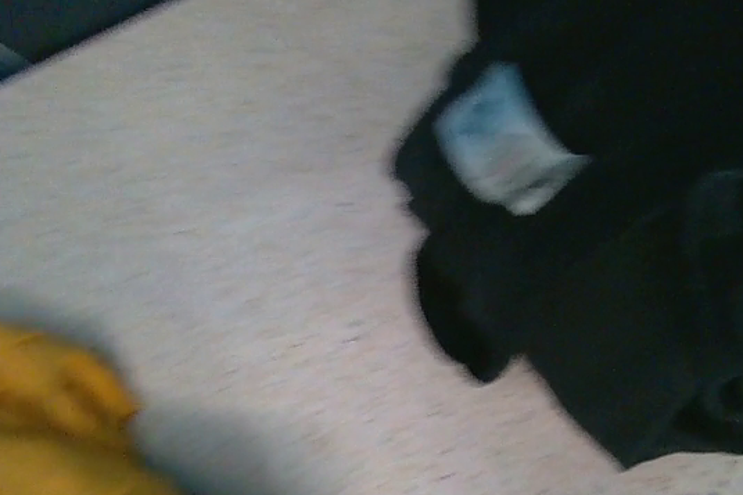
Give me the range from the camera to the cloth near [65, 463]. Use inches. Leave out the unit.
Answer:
11.4
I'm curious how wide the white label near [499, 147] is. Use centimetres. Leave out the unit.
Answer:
4.3
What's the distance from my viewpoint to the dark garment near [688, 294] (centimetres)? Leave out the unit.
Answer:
16.0
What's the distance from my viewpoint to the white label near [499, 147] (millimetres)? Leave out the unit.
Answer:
166
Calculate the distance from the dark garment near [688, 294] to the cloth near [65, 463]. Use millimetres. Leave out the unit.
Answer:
313
